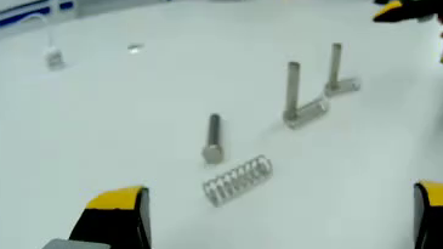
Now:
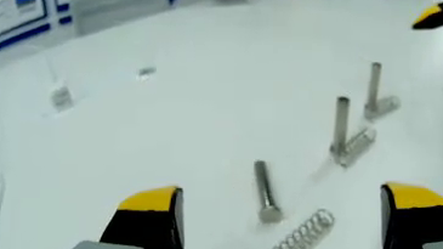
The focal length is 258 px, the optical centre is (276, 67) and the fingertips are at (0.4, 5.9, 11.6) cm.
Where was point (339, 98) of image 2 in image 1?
[290, 64]
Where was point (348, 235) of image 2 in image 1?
[286, 183]
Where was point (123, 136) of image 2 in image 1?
[104, 93]
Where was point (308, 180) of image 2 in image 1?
[257, 135]
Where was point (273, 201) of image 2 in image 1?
[218, 143]
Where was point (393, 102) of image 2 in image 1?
[355, 84]
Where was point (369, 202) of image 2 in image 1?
[311, 160]
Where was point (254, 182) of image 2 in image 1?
[206, 131]
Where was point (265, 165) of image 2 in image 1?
[219, 118]
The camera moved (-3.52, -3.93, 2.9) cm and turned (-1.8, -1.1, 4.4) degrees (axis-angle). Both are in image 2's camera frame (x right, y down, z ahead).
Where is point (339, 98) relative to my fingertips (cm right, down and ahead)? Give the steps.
Match in image 1: (290, 64)
Lens distortion: small
Without the rotation = (290, 64) rotated by (1.8, 1.1, -4.4) degrees = (294, 55)
Shift in x = 294 - 339 = -45 px
Pixels from centre = 294 - 276 = 18 px
Depth = (focal length · move right - pixels from centre · move ahead) / shift = (258 · (-3.52) - 18 · 2.9) / (-45) = (-908.16 - 52.2) / (-45) = -960.36 / (-45) = 21.3 cm
Right of the camera ≈ 5.3 cm
Down from the camera ≈ 2.7 cm
From the fingertips = (right, down, depth) - fingertips = (5.3, 2.7, 21.3) - (0.4, 5.9, 11.6) = (4.9, -3.2, 9.7) cm
Would closing now pinch that exact spot? no
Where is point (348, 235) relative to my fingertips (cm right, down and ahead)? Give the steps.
Match in image 1: (286, 183)
Lens distortion: too large to triangulate
Depth by eye ≈ 14.8 cm
Right of the camera ≈ 5.1 cm
Down from the camera ≈ 11.7 cm
From the fingertips = (right, down, depth) - fingertips = (5.1, 11.7, 14.8) - (0.4, 5.9, 11.6) = (4.7, 5.8, 3.2) cm
Would closing now pinch that exact spot? no
